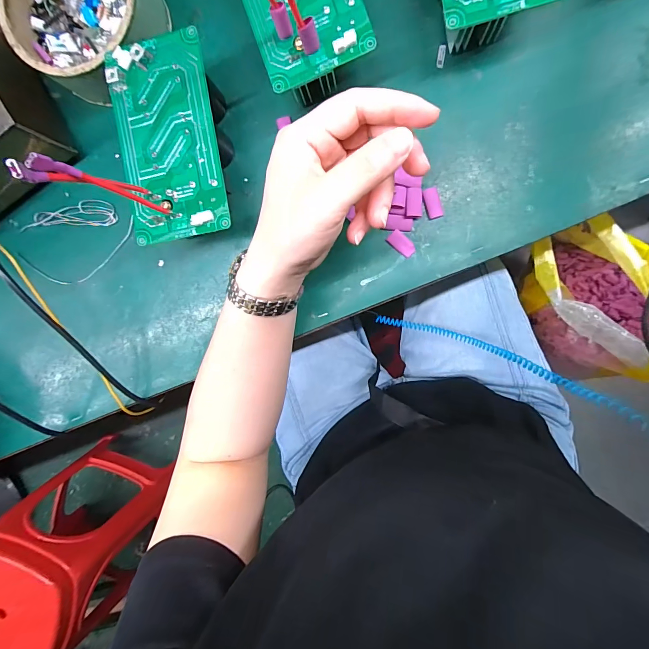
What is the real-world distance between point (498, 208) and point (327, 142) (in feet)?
0.561

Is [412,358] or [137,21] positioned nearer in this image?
[137,21]

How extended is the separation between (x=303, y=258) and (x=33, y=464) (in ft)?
5.368

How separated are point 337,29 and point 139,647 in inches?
15.85

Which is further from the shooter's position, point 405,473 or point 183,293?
point 183,293

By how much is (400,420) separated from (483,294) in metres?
0.215

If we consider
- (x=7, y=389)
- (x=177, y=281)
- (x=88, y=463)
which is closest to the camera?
(x=177, y=281)

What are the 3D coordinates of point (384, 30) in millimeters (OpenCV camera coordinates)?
(50, -247, 278)

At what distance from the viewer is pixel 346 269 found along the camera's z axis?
1.016 feet

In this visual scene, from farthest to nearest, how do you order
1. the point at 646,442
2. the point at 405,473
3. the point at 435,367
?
the point at 646,442 → the point at 435,367 → the point at 405,473

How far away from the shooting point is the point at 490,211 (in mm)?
285

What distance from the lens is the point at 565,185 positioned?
0.909 ft

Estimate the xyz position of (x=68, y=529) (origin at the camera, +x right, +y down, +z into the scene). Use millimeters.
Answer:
(-827, 659, 1166)

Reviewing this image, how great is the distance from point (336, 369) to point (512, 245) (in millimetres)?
309

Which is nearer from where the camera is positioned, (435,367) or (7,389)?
(7,389)

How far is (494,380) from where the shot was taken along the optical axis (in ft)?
1.506

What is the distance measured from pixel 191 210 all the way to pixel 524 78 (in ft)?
0.942

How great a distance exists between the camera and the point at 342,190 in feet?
0.574

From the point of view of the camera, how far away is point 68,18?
0.931 feet

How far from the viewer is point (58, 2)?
11.01 inches

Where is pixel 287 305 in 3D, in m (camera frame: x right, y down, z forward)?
(-0.026, -0.014, 0.249)

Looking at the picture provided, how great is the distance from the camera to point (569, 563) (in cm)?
18.7

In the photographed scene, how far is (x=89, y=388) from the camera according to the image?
36.2cm
